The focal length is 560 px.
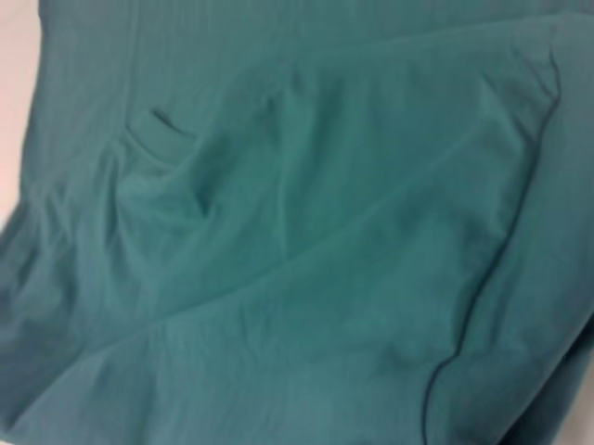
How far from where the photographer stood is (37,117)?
1.903 ft

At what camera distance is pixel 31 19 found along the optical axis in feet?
2.141

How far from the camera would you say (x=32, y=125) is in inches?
22.91

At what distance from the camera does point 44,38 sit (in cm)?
60.7

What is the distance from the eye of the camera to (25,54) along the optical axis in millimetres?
643

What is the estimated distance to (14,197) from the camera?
0.584 m

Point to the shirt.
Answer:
(325, 233)
